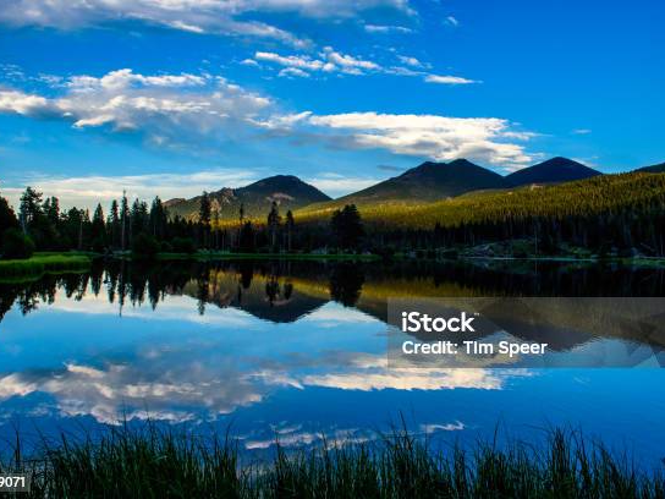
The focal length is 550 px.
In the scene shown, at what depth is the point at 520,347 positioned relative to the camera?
918 inches

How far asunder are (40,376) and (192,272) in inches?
2336

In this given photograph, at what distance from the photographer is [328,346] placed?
75.5ft

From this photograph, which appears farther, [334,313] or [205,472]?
[334,313]

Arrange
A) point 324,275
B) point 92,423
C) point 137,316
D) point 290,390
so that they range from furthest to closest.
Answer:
point 324,275, point 137,316, point 290,390, point 92,423

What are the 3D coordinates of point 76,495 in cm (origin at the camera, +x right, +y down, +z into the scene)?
(-329, 317, 697)

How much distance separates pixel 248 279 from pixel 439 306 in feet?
103

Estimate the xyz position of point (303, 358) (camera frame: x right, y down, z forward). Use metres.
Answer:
(-1.08, 4.11, 20.49)

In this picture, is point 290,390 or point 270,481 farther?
point 290,390

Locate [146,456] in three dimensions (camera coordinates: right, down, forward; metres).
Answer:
(-2.55, 2.84, 7.44)

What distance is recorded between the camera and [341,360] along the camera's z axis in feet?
66.5

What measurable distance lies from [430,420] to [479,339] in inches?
532

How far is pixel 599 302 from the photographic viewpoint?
3940 cm

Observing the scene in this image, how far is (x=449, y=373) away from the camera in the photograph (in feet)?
60.3

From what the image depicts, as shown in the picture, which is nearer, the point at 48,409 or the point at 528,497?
the point at 528,497

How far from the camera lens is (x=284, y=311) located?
35655 millimetres

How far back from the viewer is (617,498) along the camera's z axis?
706cm

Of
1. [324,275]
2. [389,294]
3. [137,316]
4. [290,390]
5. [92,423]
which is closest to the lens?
[92,423]

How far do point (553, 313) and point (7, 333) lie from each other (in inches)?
1169

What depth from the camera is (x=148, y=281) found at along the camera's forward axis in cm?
5571

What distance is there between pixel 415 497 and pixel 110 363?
1489cm

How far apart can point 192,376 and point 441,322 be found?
1776 centimetres

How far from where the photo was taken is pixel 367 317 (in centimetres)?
3221
